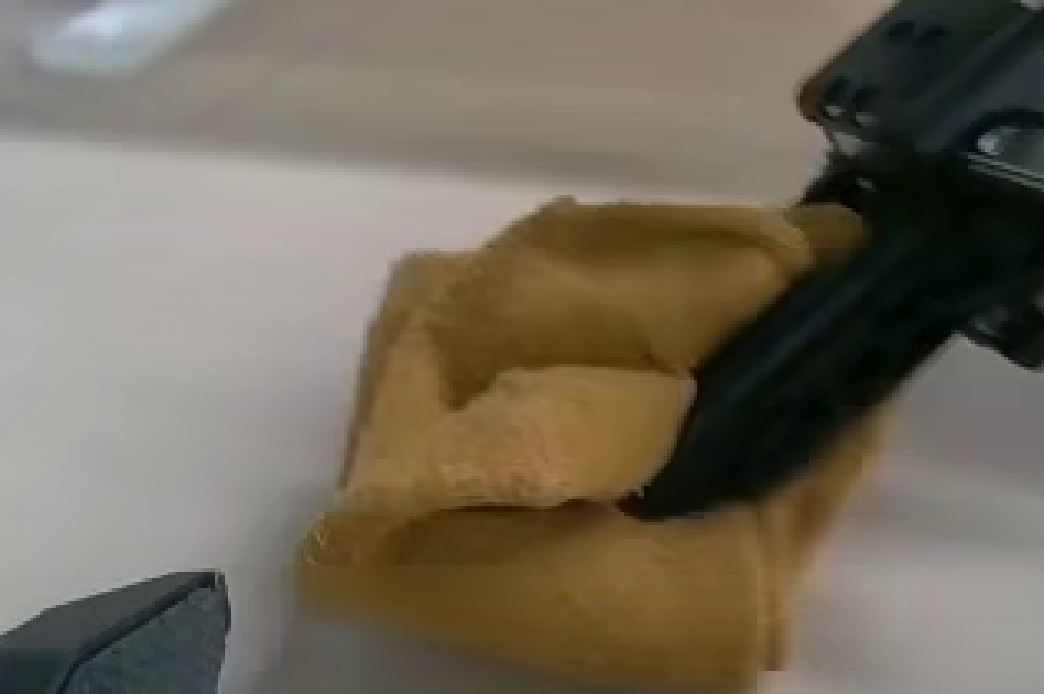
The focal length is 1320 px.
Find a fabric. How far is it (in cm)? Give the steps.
Location: (526, 365)
Opposite edges: (535, 666), (678, 205)
Apparent size = sqrt((678 - 535)^2 + (666 - 205)^2) = 483 px
Physical size ≈ 7.7 cm
Distance = focal length * physical size / apparent size = 1320 * 7.7 / 483 = 21.0 cm
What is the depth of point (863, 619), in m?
0.23
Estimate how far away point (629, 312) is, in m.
0.21
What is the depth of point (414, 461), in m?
0.19
